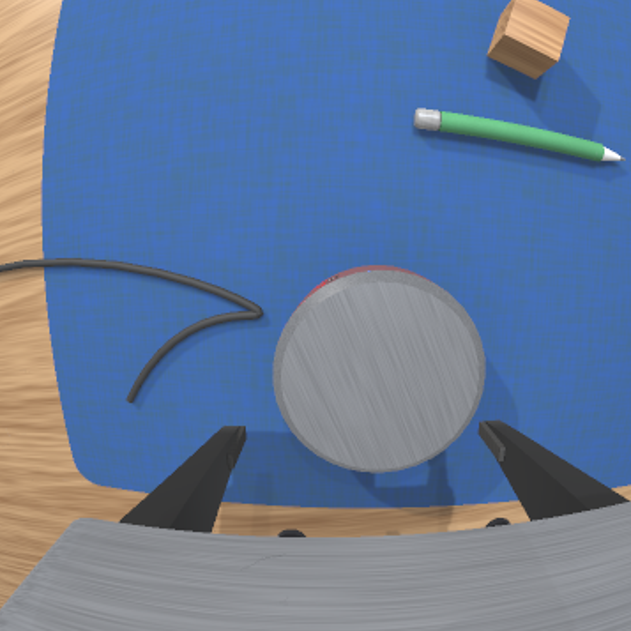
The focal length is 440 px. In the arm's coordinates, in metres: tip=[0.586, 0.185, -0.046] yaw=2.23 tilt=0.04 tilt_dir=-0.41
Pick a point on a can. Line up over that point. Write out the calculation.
Can: pixel (379, 370)
Spot straight below the gripper: (362, 403)
Offset right in the picture ≈ 0.006 m
Offset up in the picture ≈ 0.013 m
Picture right, in the arm's axes = (cos(yaw), sin(yaw)) = (cos(2.23), sin(2.23)) = (-0.612, 0.790)
Picture up, in the arm's axes = (-sin(yaw), cos(yaw)) = (-0.790, -0.612)
Move = offset right × picture right + offset up × picture up = 0.006 × (-0.612, 0.790) + 0.013 × (-0.790, -0.612) = (-0.014, -0.003) m
Target = tip + move = (0.586, 0.185) + (-0.014, -0.003) = (0.572, 0.182) m
Length of the move = √((-0.014)² + (-0.003)²) = 0.014 m
Lined up to begin with (within 0.02 m)? 0.014 < 0.02, so yes
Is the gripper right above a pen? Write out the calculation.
Pen: pixel (511, 133)
Spot straight below the gripper: (362, 403)
Offset right in the picture ≈ 0.067 m
Offset up in the picture ≈ 0.111 m
Picture right, in the arm's axes = (cos(yaw), sin(yaw)) = (cos(2.23), sin(2.23)) = (-0.612, 0.790)
Picture up, in the arm's axes = (-sin(yaw), cos(yaw)) = (-0.790, -0.612)
Move = offset right × picture right + offset up × picture up = 0.067 × (-0.612, 0.790) + 0.111 × (-0.790, -0.612) = (-0.129, -0.015) m
Target = tip + move = (0.586, 0.185) + (-0.129, -0.015) = (0.457, 0.170) m
Length of the move = √((-0.129)² + (-0.015)²) = 0.130 m
Lined up (within 0.02 m)? 0.130 ≥ 0.02, so no
